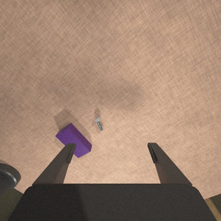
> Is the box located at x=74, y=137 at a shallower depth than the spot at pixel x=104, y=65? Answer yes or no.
no
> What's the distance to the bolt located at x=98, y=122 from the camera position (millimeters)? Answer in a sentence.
I'd say 262 mm.
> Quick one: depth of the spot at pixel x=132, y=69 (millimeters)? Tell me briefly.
223 mm or so.
